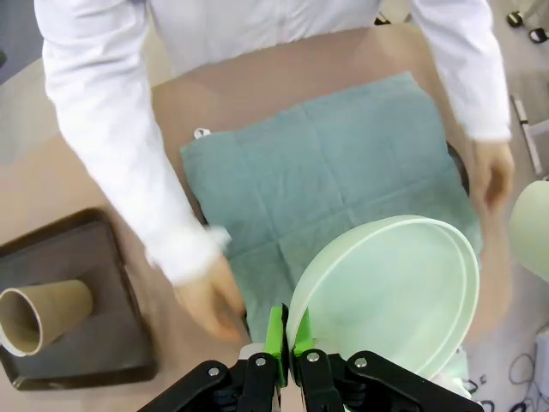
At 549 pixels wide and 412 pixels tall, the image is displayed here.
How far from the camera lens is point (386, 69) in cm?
49.0

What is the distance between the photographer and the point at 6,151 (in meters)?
1.134

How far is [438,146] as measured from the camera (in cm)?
42.1

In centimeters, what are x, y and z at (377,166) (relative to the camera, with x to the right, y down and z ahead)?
(15.5, -6.6, 42.7)

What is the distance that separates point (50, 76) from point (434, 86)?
1.954 ft

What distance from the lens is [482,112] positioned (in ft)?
1.047

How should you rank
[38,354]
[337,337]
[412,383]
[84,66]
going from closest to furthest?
[412,383], [337,337], [84,66], [38,354]

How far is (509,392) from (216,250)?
202.7 cm

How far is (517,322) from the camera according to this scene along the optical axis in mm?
1223

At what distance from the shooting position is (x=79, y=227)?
411 mm

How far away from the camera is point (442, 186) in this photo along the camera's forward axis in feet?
1.383

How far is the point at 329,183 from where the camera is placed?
16.78 inches

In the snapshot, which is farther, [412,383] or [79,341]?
[79,341]

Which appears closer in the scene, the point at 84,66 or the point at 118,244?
the point at 84,66

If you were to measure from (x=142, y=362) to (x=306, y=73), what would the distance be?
53.4cm

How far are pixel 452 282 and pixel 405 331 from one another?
0.136 ft

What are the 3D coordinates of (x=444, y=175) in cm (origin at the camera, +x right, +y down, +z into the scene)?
(26.6, -5.6, 42.2)

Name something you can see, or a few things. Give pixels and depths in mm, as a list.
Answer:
- mint green bowl (390, 296): 165 mm
